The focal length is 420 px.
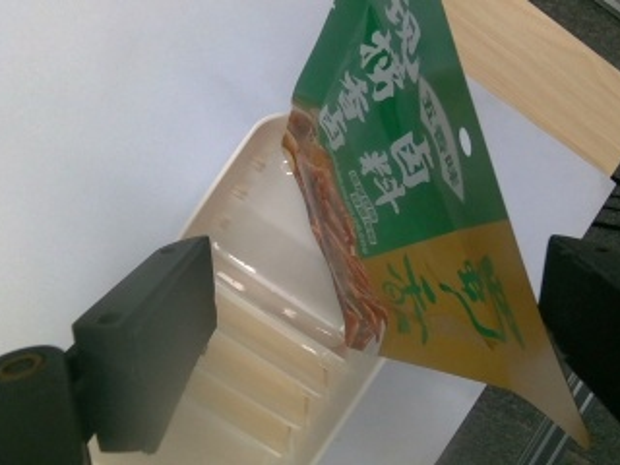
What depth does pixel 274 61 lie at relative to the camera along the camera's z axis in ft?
1.057

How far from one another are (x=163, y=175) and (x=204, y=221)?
5.7cm

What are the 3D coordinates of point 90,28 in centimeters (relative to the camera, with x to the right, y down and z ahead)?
(-16.3, -15.2, 32.3)

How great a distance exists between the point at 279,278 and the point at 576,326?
0.830 ft

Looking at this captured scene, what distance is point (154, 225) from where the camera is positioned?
32.6cm

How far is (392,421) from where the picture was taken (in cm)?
32.9

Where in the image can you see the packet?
(415, 194)

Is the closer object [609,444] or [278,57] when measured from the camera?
[278,57]

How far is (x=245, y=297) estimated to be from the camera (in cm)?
32.2

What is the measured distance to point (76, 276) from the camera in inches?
12.93

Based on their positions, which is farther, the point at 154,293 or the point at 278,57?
the point at 278,57

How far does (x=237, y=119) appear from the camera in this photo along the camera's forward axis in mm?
324

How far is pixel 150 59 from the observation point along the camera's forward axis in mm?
323

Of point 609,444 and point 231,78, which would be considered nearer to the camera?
point 231,78

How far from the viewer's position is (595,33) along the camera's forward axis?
0.979 meters

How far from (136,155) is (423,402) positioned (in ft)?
0.958

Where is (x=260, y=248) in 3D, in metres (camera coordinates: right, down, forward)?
(-0.037, 0.012, 0.321)

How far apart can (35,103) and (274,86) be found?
176 millimetres
